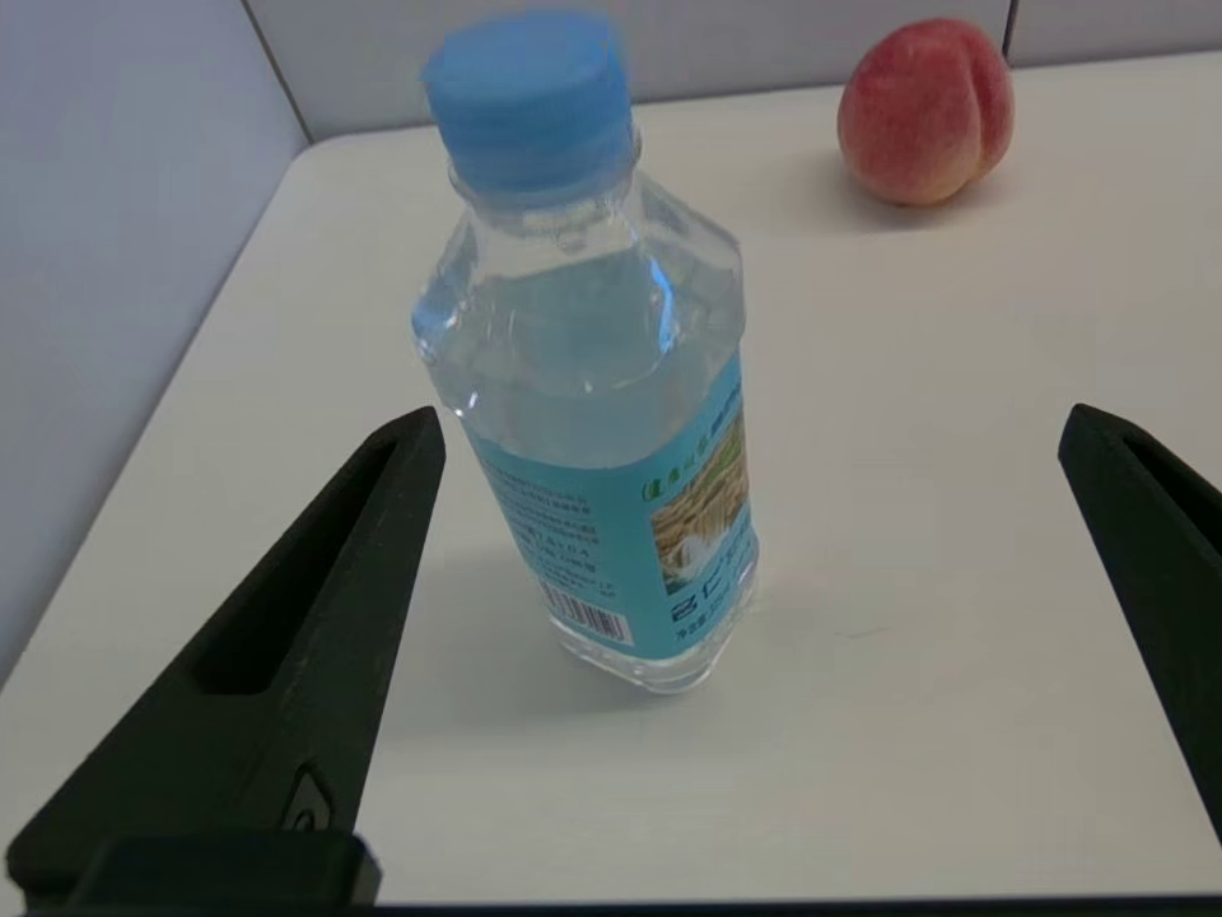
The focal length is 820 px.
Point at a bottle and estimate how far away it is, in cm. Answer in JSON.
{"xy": [578, 316], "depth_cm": 14.6}
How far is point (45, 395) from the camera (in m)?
0.294
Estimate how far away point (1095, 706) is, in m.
0.228
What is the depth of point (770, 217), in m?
0.390
